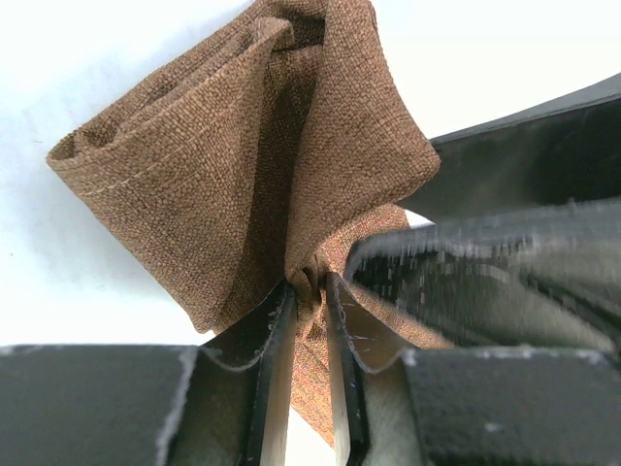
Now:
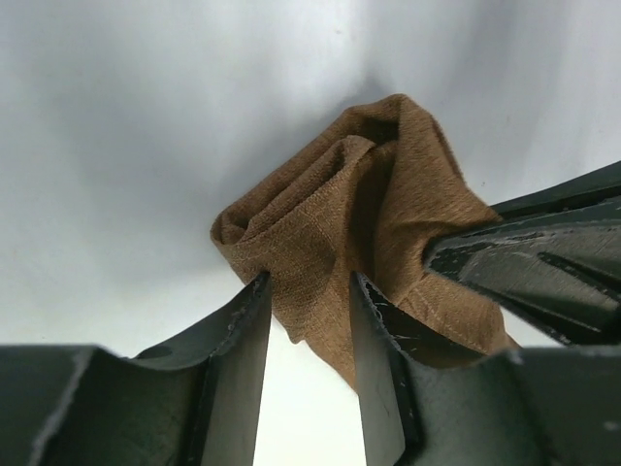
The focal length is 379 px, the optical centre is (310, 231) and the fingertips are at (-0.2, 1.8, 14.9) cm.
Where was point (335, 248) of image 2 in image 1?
[248, 182]
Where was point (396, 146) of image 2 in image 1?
[321, 47]
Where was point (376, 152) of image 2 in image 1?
[298, 59]
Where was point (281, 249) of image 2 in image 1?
[167, 170]
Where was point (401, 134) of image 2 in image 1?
[328, 26]
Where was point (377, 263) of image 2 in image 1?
[296, 212]
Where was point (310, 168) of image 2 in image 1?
[208, 61]
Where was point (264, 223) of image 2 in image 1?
[137, 126]
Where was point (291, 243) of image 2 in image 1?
[184, 160]
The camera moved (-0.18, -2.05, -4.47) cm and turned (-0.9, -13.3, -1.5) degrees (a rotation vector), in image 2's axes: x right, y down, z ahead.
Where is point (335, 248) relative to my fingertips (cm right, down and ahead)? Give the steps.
In image 1: (248, 182)
Lens distortion: small
Corrected for the turn = (248, 182) rotated by (0.9, 13.3, 1.5) degrees = (338, 176)
Disparity in y = 176 - 248 = -72 px
Pixels from centre = 176 - 231 = -55 px
Depth = (focal length × move down - pixels from centre × move ahead) / disparity = (379 × (-2.05) - (-55) × (-4.47)) / (-72) = (-776.95 - 245.85) / (-72) = -1022.8 / (-72) = 14.2 cm
Right of the camera = (x - centre x) × depth / focal length = (335 - 310) × 14.2 / 379 = 0.9 cm
Down from the camera = (y - centre y) × depth / focal length = (248 - 231) × 14.2 / 379 = 0.6 cm
From the fingertips = (right, down, depth) - fingertips = (0.9, 0.6, 14.2) - (-0.2, 1.8, 14.9) = (1.1, -1.2, -0.7) cm
Between the fingers? maybe
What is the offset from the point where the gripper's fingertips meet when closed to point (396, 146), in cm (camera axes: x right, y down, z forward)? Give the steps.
In image 1: (321, 47)
Lens distortion: small
Corrected for the turn = (321, 47) rotated by (0.9, 13.3, 1.5) degrees = (417, 34)
Disparity in y = 34 - 146 = -112 px
Pixels from centre = 34 - 231 = -197 px
Depth = (focal length × move down - pixels from centre × move ahead) / disparity = (379 × (-2.05) - (-197) × (-4.47)) / (-112) = (-776.95 - 880.59) / (-112) = -1657.54 / (-112) = 14.8 cm
Right of the camera = (x - centre x) × depth / focal length = (396 - 310) × 14.8 / 379 = 3.4 cm
Down from the camera = (y - centre y) × depth / focal length = (146 - 231) × 14.8 / 379 = -3.3 cm
From the fingertips = (right, down, depth) - fingertips = (3.4, -3.3, 14.8) - (-0.2, 1.8, 14.9) = (3.6, -5.1, -0.1) cm
Between the fingers? no
